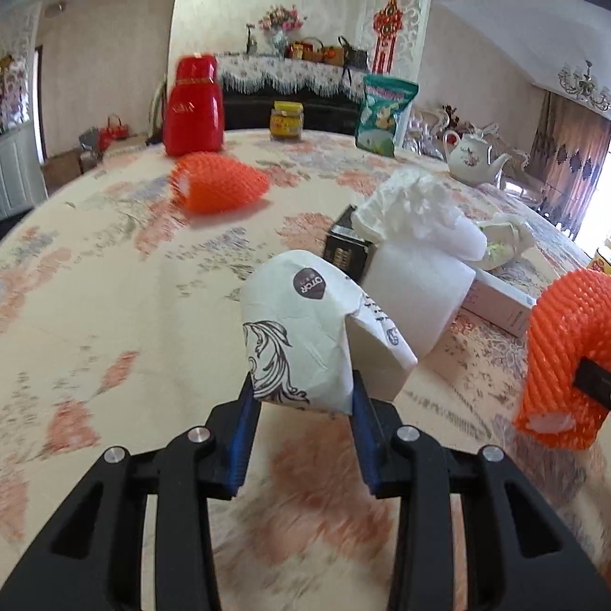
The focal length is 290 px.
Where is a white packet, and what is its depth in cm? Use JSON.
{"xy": [311, 327], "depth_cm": 10.6}
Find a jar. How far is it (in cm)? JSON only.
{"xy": [285, 124], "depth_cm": 65.9}
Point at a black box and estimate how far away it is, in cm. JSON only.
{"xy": [346, 249], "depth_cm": 23.8}
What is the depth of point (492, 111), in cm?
306.8
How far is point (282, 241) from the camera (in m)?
0.29
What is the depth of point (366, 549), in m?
0.10
